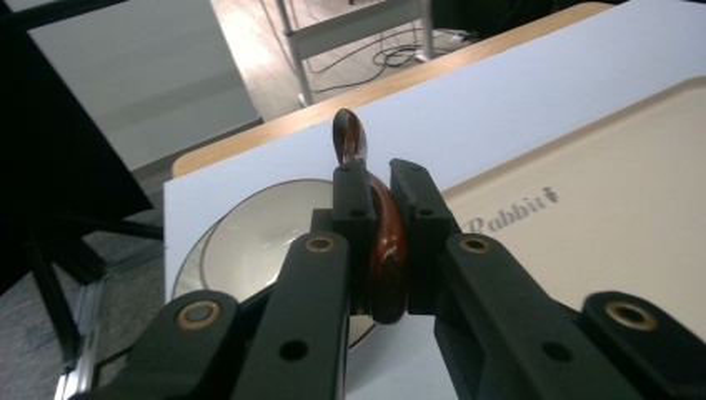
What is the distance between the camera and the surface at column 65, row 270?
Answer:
121.1 cm
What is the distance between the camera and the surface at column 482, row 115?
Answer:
42.9 cm
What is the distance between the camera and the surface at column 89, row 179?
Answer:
116.0 cm
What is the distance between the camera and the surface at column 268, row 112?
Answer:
202.9 cm
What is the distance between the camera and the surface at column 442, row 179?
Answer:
36.0 cm
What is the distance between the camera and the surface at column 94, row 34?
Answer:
135.4 cm
